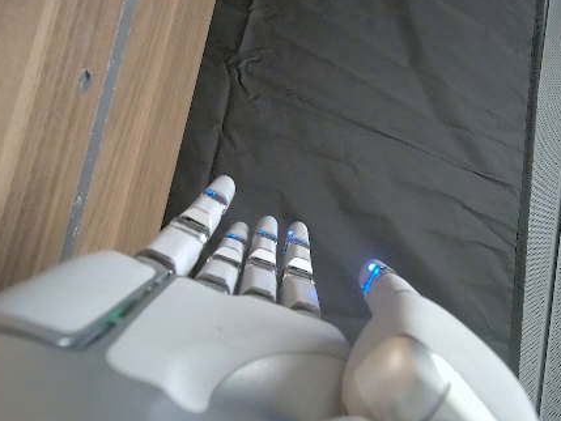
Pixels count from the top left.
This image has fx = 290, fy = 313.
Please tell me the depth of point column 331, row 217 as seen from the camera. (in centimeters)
About 57.3 cm
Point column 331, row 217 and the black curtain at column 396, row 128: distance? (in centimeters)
About 24.9 cm
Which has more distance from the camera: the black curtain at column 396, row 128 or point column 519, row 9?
Point column 519, row 9
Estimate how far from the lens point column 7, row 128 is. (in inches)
About 6.6 in
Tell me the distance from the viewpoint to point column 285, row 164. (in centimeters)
About 57.1 cm
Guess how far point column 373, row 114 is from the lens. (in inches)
About 24.6 in
